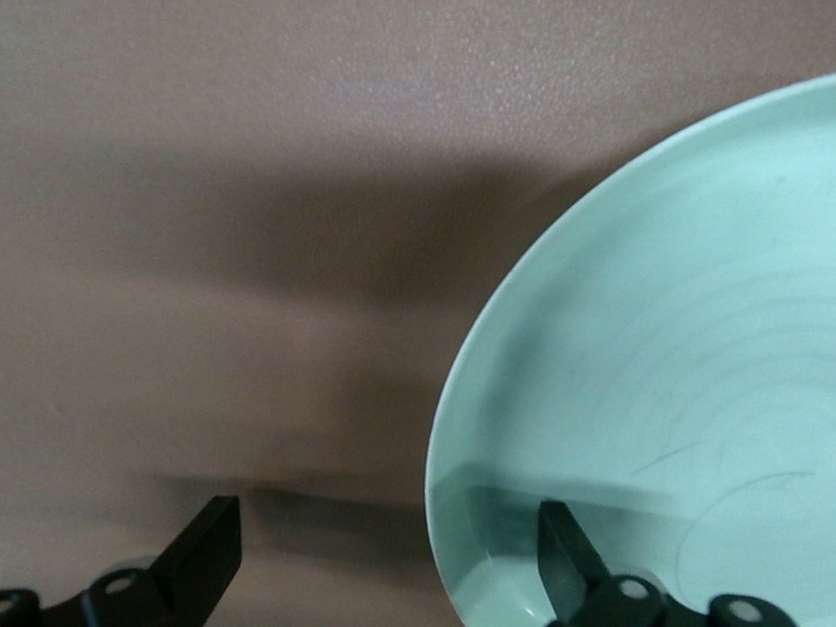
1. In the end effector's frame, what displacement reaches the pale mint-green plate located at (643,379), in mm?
68 mm right, 49 mm up and 29 mm back
